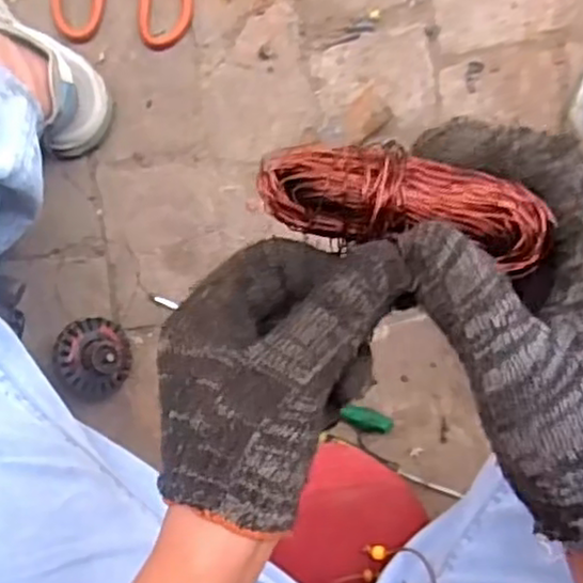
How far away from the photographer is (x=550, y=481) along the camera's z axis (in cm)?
26.3

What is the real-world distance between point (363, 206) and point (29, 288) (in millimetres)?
560

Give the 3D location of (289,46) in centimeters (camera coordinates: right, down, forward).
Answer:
(-1.0, -23.2, 80.2)

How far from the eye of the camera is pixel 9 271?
73.3 cm

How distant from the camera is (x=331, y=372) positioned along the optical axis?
0.263 m

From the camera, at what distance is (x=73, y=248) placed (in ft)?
2.477

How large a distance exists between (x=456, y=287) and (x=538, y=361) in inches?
1.40

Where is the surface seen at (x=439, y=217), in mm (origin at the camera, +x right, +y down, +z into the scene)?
(47, -22, 267)

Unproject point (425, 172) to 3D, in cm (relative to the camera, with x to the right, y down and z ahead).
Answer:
(4.3, -3.7, 27.6)

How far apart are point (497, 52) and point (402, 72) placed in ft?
0.299

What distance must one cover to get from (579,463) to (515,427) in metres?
0.023

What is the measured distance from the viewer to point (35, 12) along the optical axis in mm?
765

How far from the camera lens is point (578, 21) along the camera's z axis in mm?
830

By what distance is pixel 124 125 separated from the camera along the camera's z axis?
0.774 metres

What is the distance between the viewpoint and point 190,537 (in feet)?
0.842

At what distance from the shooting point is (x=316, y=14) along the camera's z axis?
2.655ft
